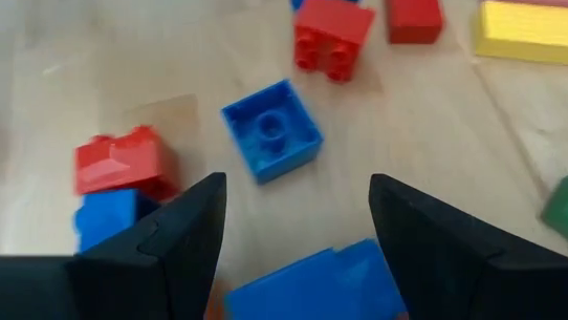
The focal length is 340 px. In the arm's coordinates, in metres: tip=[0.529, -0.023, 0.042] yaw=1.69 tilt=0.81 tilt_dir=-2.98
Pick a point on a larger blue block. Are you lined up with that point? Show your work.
Larger blue block: at (313, 283)
Going straight down, the gripper lands at: (297, 220)
Error right in the image ≈ 0.004 m
Error up in the image ≈ -0.027 m
Image right, in the arm's axes = (cos(yaw), sin(yaw)) = (cos(1.69), sin(1.69)) = (-0.119, 0.993)
Image up, in the arm's axes = (-sin(yaw), cos(yaw)) = (-0.993, -0.119)
Move = error right × image right + error up × image up = 0.004 × (-0.119, 0.993) + (-0.027) × (-0.993, -0.119) = (0.026, 0.007) m
New position = tip + move = (0.529, -0.023) + (0.026, 0.007) = (0.555, -0.016) m
Length of the move = √(0.026² + 0.007²) = 0.027 m
Lined up (within 0.02 m)? 0.027 ≥ 0.02, so no
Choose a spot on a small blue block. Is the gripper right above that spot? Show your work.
Small blue block: at (271, 131)
Going straight down, the gripper lands at: (297, 220)
Error right in the image ≈ -0.010 m
Error up in the image ≈ 0.033 m
Image right, in the arm's axes = (cos(yaw), sin(yaw)) = (cos(1.69), sin(1.69)) = (-0.119, 0.993)
Image up, in the arm's axes = (-sin(yaw), cos(yaw)) = (-0.993, -0.119)
Move = error right × image right + error up × image up = -0.010 × (-0.119, 0.993) + 0.033 × (-0.993, -0.119) = (-0.032, -0.014) m
New position = tip + move = (0.529, -0.023) + (-0.032, -0.014) = (0.497, -0.037) m
Length of the move = √((-0.032)² + (-0.014)²) = 0.035 m
Lined up (within 0.02 m)? 0.035 ≥ 0.02, so no
